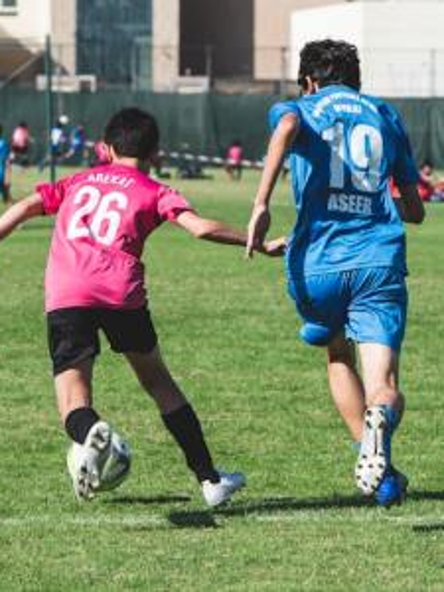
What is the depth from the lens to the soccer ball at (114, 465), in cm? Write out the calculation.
Opposite edges: (118, 433), (104, 491)
Physical size across the view ≈ 22.5 cm
Size in the image = √((118 − 104)² + (491 − 433)²) = 60 px
Focal length ≈ 2130 px
Depth = focal length × physical size / size in the image = 2130 × 22.5 / 60 = 798.8 cm
